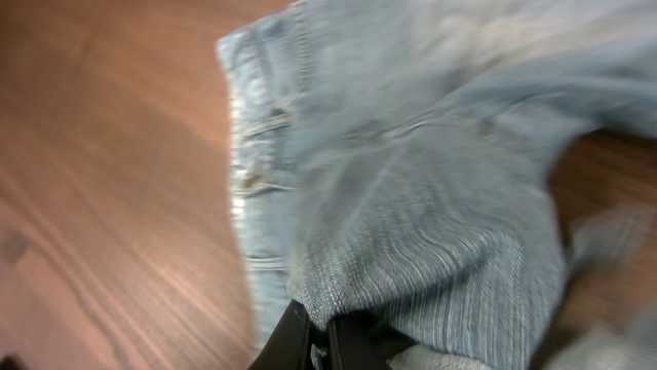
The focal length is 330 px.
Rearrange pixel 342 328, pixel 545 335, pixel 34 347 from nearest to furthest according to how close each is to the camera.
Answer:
pixel 342 328 < pixel 545 335 < pixel 34 347

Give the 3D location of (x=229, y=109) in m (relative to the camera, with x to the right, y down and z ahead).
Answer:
(-0.102, -0.079, 0.354)

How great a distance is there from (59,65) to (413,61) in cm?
47.1

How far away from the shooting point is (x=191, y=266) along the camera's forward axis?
340 mm

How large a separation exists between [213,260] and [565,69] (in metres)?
0.332

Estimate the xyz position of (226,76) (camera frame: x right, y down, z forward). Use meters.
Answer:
(-0.108, -0.116, 0.361)

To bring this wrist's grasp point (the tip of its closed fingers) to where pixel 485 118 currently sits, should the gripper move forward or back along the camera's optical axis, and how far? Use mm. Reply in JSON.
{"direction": "forward", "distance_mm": 140}

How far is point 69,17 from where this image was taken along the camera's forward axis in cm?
45.5

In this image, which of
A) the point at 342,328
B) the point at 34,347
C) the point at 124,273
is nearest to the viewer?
the point at 342,328

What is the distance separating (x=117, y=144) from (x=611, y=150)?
486mm

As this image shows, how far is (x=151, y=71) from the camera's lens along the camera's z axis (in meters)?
0.395

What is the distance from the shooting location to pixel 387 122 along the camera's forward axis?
27.2 centimetres

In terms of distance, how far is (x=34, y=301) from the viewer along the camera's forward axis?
1.314 feet

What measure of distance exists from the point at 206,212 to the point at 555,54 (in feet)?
1.069

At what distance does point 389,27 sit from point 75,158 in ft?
1.319

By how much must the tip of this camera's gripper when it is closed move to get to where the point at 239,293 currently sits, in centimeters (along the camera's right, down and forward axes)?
(-8.2, 7.1, 22.6)

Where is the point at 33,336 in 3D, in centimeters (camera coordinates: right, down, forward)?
(-34.8, 18.2, 39.4)

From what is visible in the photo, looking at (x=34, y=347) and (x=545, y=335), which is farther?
(x=34, y=347)

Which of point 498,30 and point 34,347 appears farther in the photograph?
point 34,347

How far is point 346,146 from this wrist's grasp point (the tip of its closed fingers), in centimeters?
20.1

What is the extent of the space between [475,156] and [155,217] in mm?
324

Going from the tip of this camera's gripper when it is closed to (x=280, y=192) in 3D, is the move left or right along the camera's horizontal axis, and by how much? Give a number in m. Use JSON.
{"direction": "left", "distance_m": 0.040}

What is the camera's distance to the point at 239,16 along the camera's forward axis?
36.8 cm

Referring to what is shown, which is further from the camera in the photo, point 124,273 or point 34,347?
point 34,347

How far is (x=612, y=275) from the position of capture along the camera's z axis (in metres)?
0.237

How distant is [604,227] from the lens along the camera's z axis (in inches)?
9.55

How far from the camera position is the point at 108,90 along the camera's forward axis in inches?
16.21
